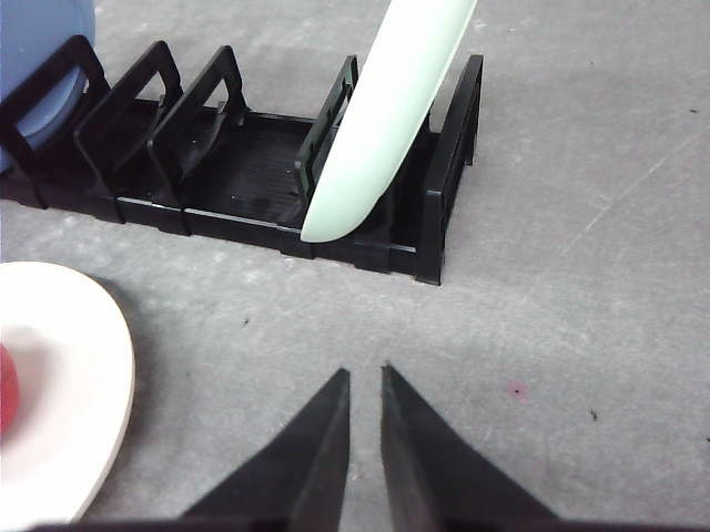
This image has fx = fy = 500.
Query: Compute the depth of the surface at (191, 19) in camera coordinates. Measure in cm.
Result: 52.7
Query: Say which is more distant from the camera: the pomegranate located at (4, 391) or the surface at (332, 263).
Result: surface at (332, 263)
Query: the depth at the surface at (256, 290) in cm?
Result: 31.5
